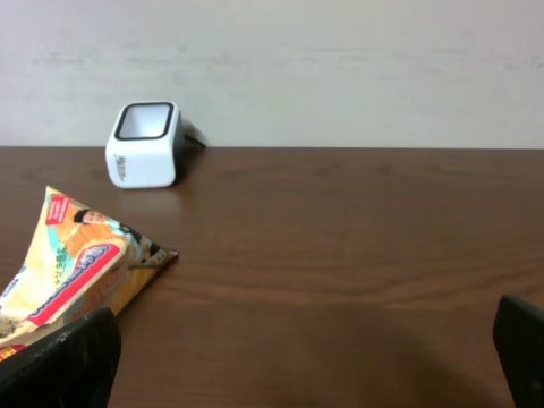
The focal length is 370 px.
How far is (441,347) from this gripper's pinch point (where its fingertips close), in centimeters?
22.4

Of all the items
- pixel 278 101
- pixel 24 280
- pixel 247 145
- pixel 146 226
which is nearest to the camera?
pixel 24 280

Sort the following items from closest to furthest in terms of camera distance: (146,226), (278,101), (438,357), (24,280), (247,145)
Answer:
(438,357), (24,280), (146,226), (278,101), (247,145)

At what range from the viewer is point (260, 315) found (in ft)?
1.013

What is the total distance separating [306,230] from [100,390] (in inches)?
12.89

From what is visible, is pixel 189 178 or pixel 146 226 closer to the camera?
pixel 146 226

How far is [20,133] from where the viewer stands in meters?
0.658

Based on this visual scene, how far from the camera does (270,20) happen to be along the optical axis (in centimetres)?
50.9

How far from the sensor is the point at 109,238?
1.019 feet

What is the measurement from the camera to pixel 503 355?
8.7 cm

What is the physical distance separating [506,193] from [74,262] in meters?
0.483

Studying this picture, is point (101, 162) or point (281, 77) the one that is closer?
point (281, 77)

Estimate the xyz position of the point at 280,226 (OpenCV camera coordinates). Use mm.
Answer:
(10, 25, 417)

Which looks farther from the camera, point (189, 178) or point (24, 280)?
point (189, 178)

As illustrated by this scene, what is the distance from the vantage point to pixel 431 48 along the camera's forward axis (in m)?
0.501

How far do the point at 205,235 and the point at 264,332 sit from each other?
5.99 inches

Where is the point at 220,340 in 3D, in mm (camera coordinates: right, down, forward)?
(-40, 107, 291)

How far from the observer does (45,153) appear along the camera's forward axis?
0.635m

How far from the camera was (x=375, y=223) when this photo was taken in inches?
16.03

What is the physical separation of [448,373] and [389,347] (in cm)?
4.3

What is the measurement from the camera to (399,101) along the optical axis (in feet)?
1.788

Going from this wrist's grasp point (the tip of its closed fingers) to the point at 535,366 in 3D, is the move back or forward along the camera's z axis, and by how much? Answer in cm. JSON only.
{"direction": "back", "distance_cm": 1.8}

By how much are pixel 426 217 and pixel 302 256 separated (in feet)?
0.521

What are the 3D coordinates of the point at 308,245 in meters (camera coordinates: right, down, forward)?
(0.039, 0.043, 0.383)

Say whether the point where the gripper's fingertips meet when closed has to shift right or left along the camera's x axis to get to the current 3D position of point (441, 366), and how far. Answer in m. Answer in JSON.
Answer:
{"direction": "right", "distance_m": 0.115}

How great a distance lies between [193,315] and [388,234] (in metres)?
0.215

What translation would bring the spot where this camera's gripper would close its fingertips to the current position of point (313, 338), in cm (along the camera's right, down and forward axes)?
(2.6, 7.0, 19.1)
